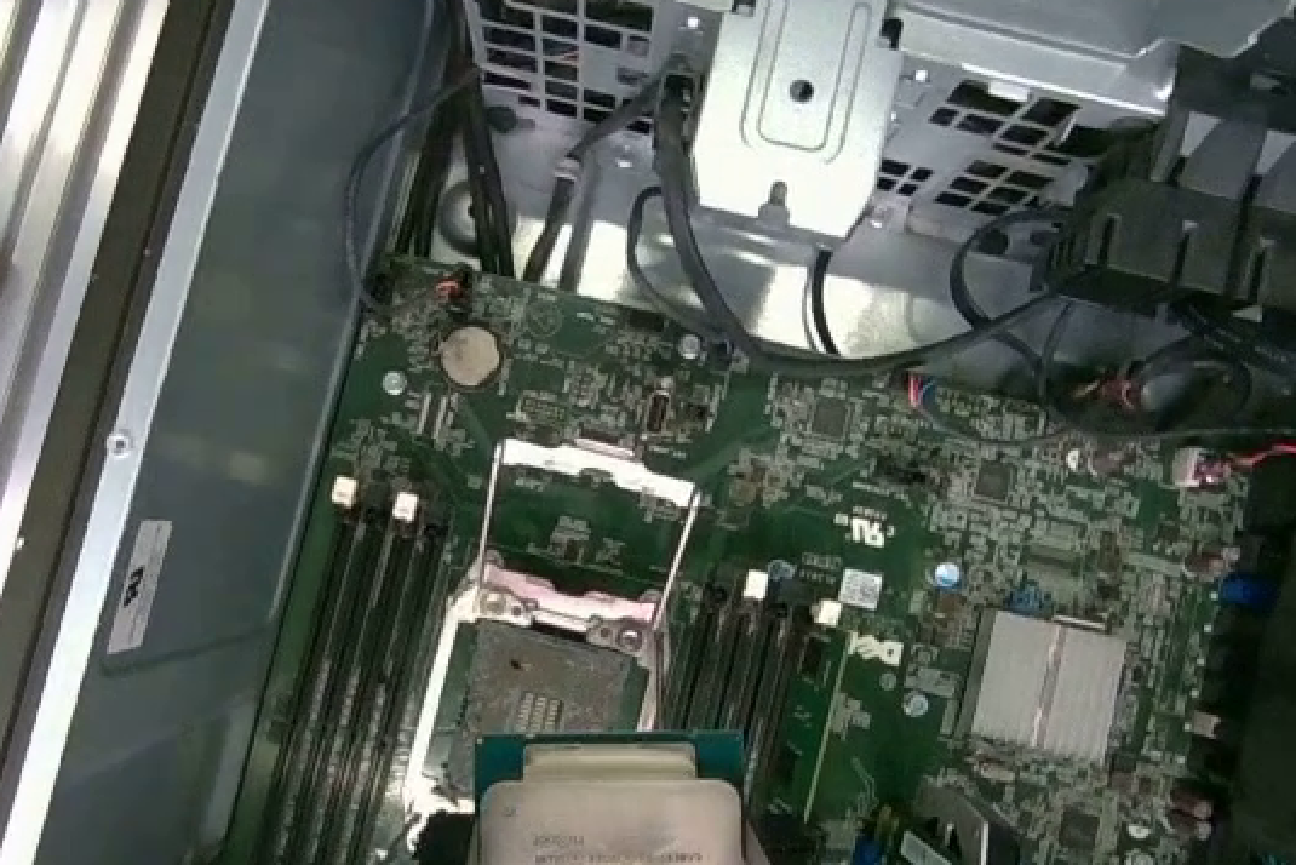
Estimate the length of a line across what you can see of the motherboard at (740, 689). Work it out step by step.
True size ≈ 30.1 cm
Edge pixels: (293, 584), (1180, 793)
Size in the image = √((1180 - 293)² + (793 - 584)²) = 911 px
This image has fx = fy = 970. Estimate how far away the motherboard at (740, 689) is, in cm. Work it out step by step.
Distance from the camera = focal length · true size / size in the image = 970 · 30.1 / 911 = 32.0 cm
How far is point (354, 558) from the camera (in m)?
0.321
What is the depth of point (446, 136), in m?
0.347
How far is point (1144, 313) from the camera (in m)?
0.276
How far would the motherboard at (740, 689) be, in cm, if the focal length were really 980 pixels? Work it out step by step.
Distance from the camera = focal length · true size / size in the image = 980 · 30.1 / 911 = 32.4 cm
